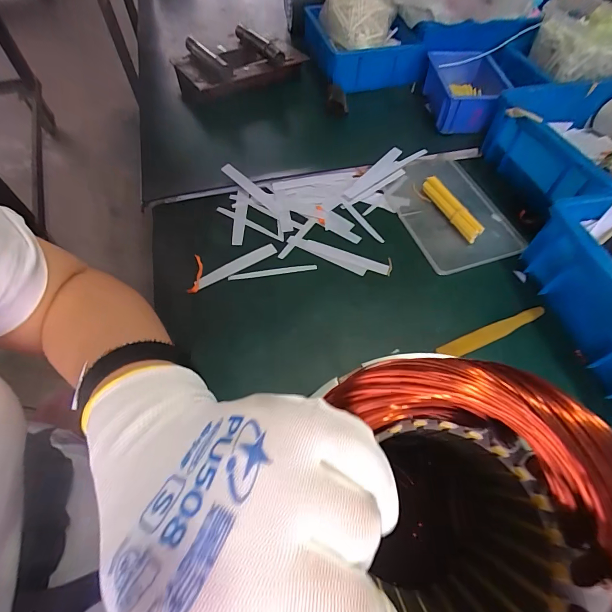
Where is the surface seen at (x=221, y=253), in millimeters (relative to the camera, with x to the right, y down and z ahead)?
(-98, -61, 400)

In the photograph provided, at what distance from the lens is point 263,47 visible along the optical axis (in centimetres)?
58.4

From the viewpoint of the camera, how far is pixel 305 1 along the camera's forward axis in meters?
0.62

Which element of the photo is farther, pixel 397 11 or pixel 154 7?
pixel 154 7

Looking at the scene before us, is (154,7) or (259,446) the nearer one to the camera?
(259,446)

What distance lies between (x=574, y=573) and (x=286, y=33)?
907 mm

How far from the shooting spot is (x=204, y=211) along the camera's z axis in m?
0.43

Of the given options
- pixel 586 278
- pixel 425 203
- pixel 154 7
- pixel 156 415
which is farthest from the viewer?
pixel 154 7

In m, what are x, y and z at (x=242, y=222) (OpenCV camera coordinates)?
(-0.078, -0.102, 0.422)

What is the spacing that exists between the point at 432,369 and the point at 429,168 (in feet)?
1.39

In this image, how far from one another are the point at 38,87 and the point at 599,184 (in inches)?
98.75

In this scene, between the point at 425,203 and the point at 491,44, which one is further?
the point at 491,44

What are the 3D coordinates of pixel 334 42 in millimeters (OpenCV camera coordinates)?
(48, -451, 591)

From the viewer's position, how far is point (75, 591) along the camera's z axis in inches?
10.14

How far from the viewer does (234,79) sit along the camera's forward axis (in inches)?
21.91

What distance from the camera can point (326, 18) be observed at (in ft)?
1.90

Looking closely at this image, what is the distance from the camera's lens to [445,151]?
1.590ft

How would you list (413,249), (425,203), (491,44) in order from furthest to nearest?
(491,44), (425,203), (413,249)

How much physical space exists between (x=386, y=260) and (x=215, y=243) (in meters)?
0.20

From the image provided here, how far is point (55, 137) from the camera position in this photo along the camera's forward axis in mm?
1855

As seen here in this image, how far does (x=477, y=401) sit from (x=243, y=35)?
2.371ft

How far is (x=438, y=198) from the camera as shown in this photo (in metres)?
0.43

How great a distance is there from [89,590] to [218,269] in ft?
0.96
